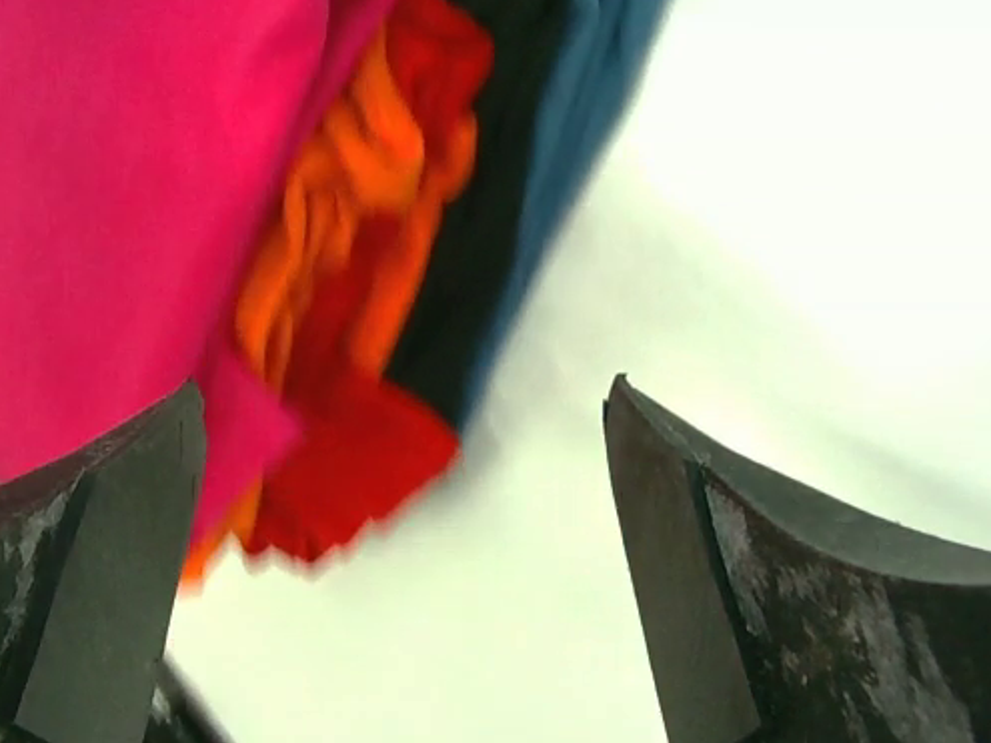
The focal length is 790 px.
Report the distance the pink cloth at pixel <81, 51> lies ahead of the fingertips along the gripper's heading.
Approx. 5 in.
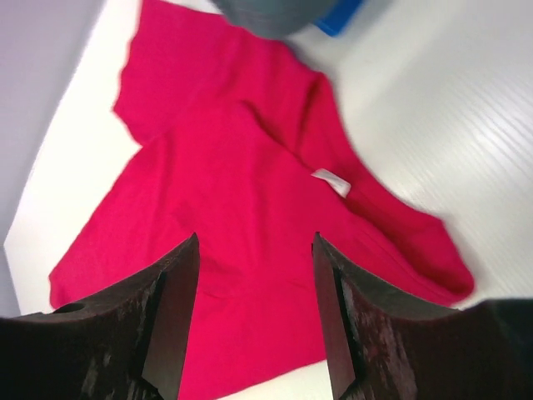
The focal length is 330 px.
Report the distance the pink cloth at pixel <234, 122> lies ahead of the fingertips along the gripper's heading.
Approx. 8 in.
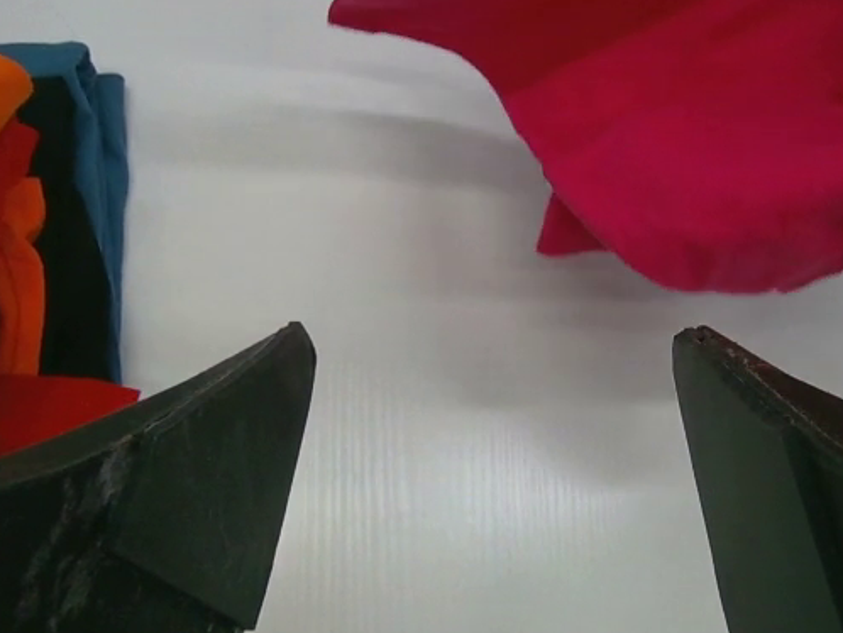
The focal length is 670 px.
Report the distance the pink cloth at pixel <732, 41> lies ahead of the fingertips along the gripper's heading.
Approx. 6 in.
